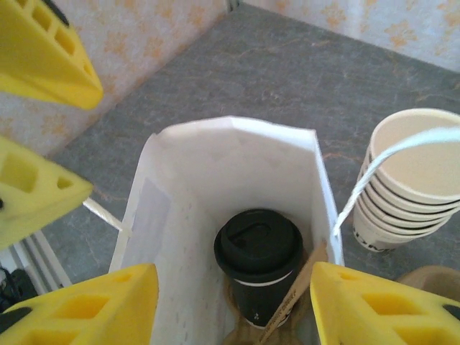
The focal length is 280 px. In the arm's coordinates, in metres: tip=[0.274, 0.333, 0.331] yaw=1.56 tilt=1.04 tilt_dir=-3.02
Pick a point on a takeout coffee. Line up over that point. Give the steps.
Takeout coffee: at (260, 277)
Spot straight below the gripper: (285, 327)
Error right in the picture ≈ -0.011 m
Error up in the picture ≈ 0.035 m
Picture right, in the arm's axes = (cos(yaw), sin(yaw)) = (cos(1.56), sin(1.56)) = (0.011, 1.000)
Picture up, in the arm's axes = (-sin(yaw), cos(yaw)) = (-1.000, 0.011)
Move = error right × picture right + error up × picture up = -0.011 × (0.011, 1.000) + 0.035 × (-1.000, 0.011) = (-0.035, -0.011) m
New position = tip + move = (0.274, 0.333) + (-0.035, -0.011) = (0.239, 0.322) m
Distance to move = √((-0.035)² + (-0.011)²) = 0.037 m
Already lined up (within 0.02 m)? 0.037 ≥ 0.02, so no
